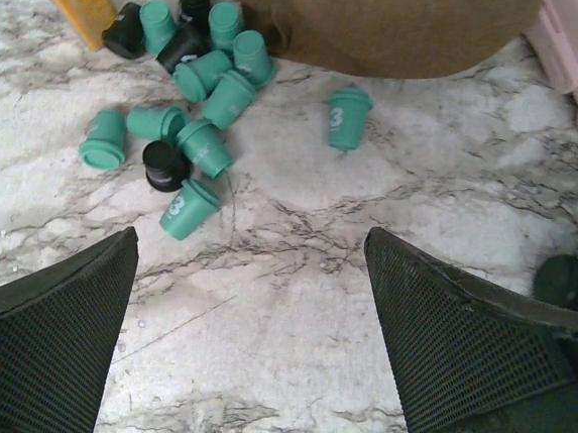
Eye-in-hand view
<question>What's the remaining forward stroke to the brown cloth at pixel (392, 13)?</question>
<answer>19.1 centimeters</answer>
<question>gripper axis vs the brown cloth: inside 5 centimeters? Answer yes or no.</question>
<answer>no</answer>
